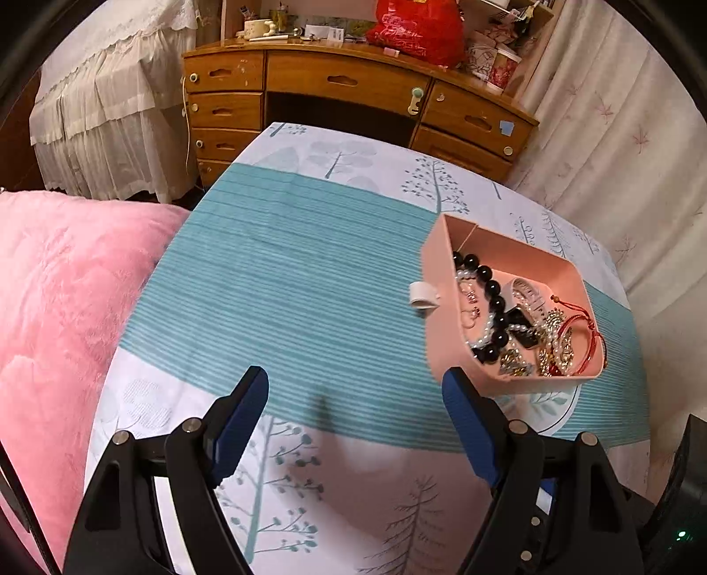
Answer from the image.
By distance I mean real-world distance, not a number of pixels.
Between pixel (202, 182) and pixel (188, 446), the distance is 1.314 meters.
Comparing pixel (202, 182) and pixel (292, 457), the more distant object is pixel (202, 182).
In this image, the depth of pixel (398, 128) is roughly 0.717 meters.
In this photo, of pixel (188, 446) and pixel (329, 238), the more distant one is pixel (329, 238).
Pixel (553, 332) appears at a camera distance of 0.185 meters.
From where the picture was taken, pixel (120, 358) is about 0.147 meters away.
Pixel (329, 238) lies at a distance from pixel (120, 358) of about 0.203 meters.
